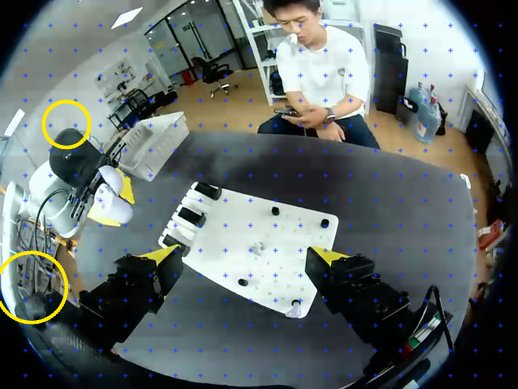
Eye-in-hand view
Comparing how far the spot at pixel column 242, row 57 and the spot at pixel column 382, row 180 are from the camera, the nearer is the spot at pixel column 382, row 180.
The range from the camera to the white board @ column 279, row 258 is 9.0 inches.
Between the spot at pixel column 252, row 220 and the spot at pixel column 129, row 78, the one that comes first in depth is the spot at pixel column 252, row 220.
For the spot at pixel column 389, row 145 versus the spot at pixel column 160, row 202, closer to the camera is the spot at pixel column 160, row 202.
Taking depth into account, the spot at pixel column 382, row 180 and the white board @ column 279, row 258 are 9.2 inches apart.
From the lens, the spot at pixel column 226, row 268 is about 9.5 inches away.
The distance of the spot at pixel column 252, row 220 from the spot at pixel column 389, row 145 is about 62.3 inches.
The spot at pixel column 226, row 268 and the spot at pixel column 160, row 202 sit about 9.6 inches from each other.
